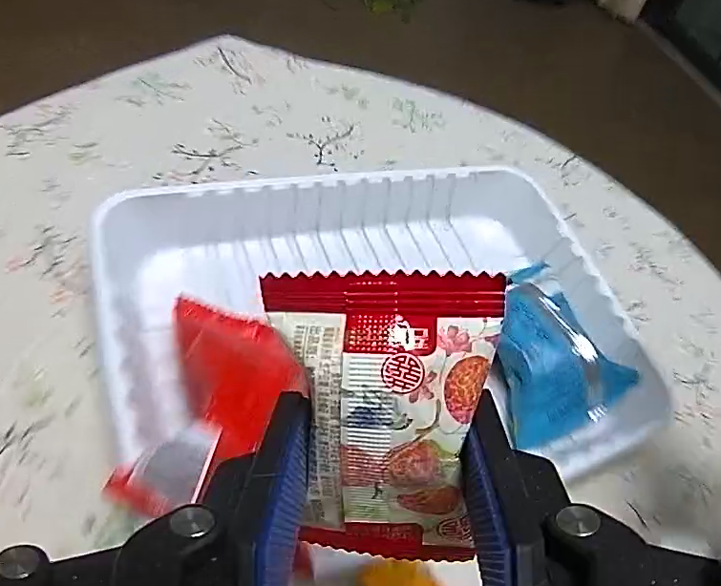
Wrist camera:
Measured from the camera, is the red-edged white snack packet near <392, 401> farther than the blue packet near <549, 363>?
no
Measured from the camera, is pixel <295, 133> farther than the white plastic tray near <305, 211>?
yes
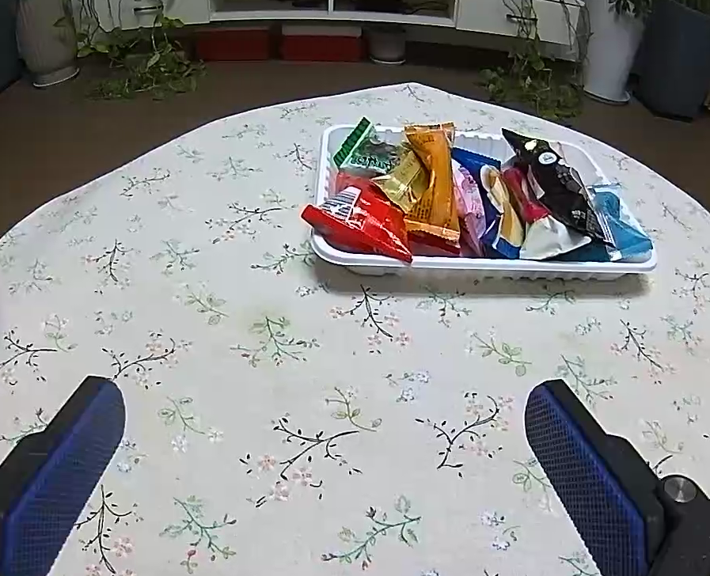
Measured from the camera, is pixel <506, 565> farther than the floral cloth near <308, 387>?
no
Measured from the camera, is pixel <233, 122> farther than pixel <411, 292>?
yes
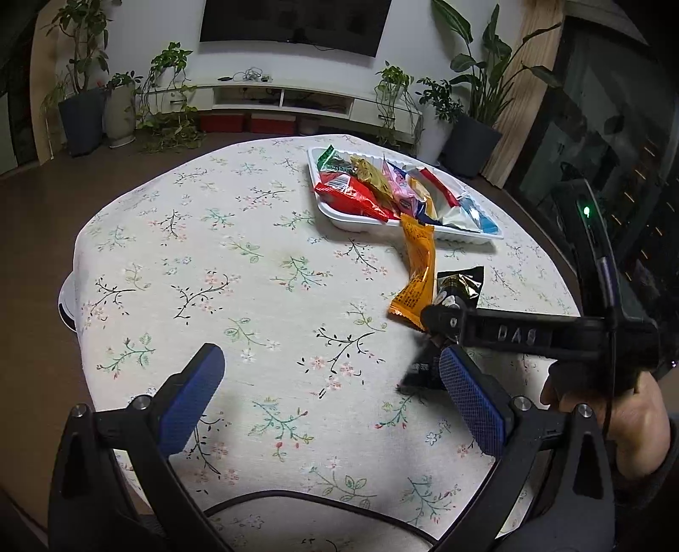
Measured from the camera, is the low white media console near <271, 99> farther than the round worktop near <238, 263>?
yes
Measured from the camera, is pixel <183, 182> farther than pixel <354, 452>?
yes
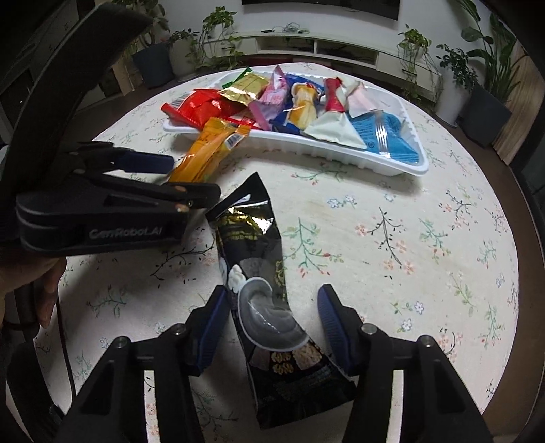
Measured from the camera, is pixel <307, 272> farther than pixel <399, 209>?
no
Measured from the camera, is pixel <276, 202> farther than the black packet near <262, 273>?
yes
